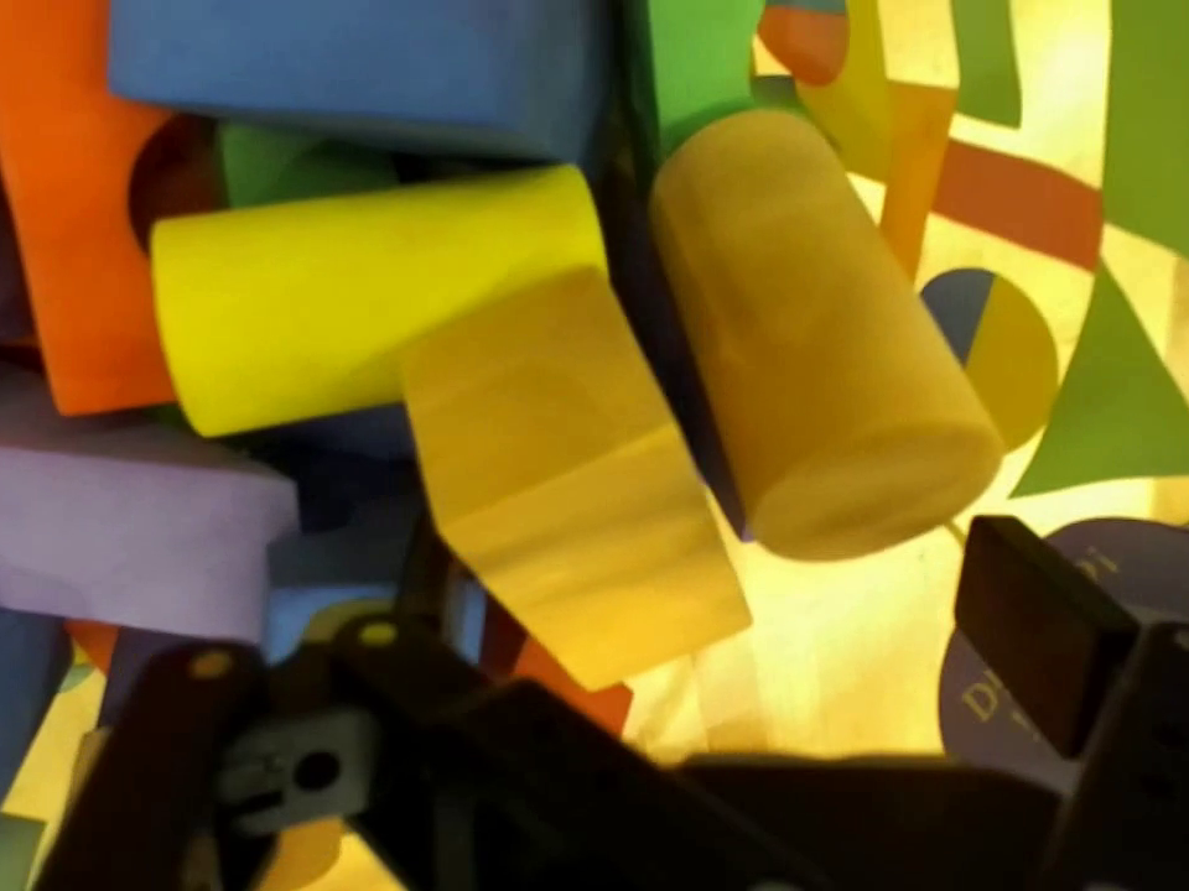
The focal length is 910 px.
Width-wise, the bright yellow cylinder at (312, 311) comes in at 4 centimeters.
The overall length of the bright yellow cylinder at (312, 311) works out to 7 centimeters.
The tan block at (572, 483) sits 13 centimeters from the camera.
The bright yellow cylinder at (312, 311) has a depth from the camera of 15 centimeters.
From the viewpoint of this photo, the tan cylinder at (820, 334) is 14 centimeters away.
